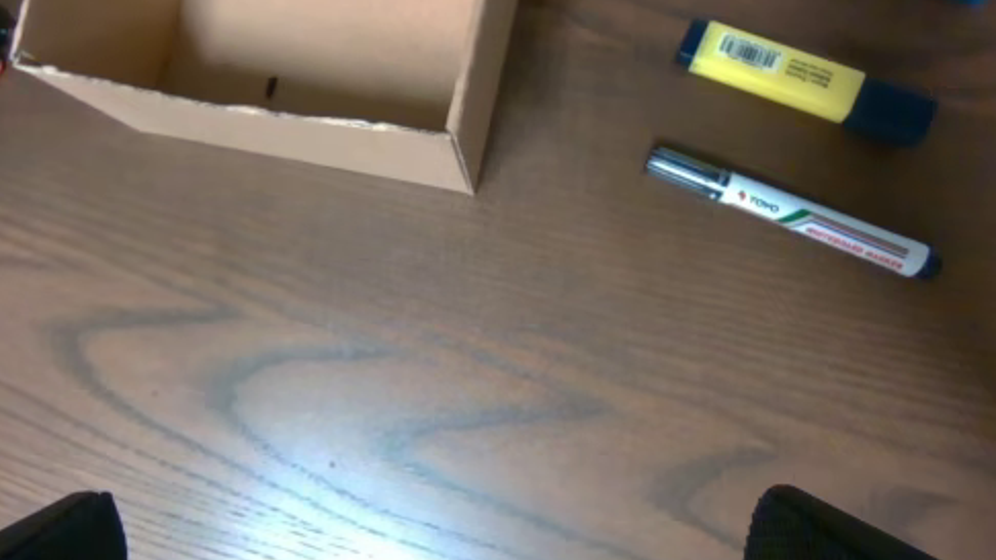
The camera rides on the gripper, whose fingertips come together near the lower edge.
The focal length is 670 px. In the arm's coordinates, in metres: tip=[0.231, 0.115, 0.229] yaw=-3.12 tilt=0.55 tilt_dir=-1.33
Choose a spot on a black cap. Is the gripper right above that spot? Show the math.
Black cap: at (892, 115)
Spot straight below the gripper: (494, 415)
Error right in the image ≈ 0.183 m
Error up in the image ≈ 0.138 m
Image right, in the arm's axes = (cos(yaw), sin(yaw)) = (cos(-3.12), sin(-3.12)) = (-1.000, -0.022)
Image up, in the arm's axes = (-sin(yaw), cos(yaw)) = (0.022, -1.000)
Move = error right * image right + error up * image up = 0.183 * (-1.000, -0.022) + 0.138 * (0.022, -1.000) = (-0.180, -0.142) m
Target = tip + move = (0.231, 0.115) + (-0.180, -0.142) = (0.051, -0.027) m
Length of the move = sqrt((-0.180)^2 + (-0.142)^2) = 0.229 m
Lined up (within 0.02 m)? 0.229 >= 0.02, so no
